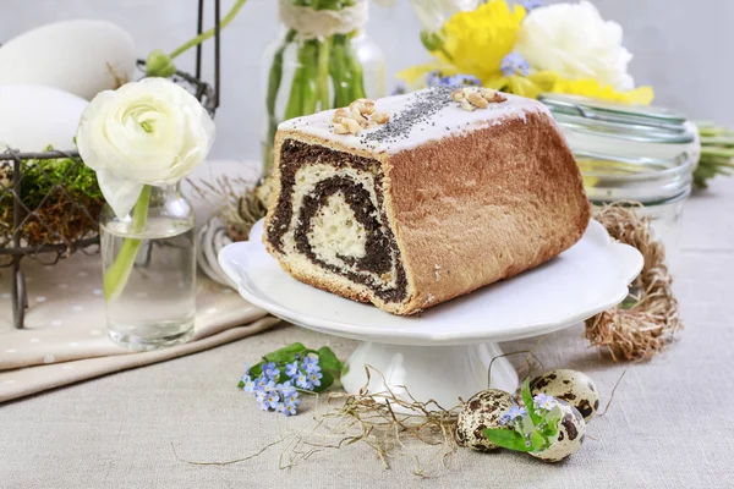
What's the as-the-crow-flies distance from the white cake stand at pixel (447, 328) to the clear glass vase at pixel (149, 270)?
About 18.7 cm
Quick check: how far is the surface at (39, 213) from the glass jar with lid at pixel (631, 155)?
About 35.8 cm
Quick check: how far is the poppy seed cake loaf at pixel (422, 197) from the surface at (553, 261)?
About 11.9 cm
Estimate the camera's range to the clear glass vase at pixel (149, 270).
About 86.9 cm
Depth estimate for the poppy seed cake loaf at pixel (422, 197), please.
About 79.0 cm
